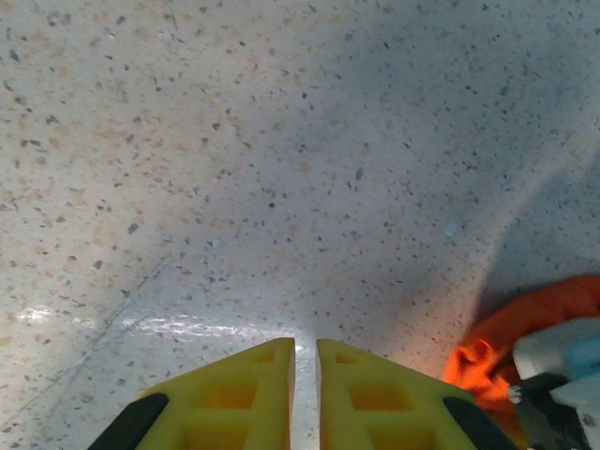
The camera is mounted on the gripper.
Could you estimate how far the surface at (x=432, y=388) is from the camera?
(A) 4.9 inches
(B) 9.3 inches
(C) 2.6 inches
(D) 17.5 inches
(C) 2.6 inches
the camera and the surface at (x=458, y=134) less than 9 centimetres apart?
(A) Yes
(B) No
(B) No
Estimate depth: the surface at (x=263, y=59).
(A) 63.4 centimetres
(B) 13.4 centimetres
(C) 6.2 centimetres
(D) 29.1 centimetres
(B) 13.4 centimetres
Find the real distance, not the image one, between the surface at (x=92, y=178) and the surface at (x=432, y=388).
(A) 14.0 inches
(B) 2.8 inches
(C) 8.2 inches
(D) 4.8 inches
(D) 4.8 inches
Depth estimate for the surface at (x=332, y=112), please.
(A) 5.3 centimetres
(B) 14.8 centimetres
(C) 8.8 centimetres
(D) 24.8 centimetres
(B) 14.8 centimetres
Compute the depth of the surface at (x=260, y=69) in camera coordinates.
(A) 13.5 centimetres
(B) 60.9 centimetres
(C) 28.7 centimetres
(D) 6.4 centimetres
(A) 13.5 centimetres
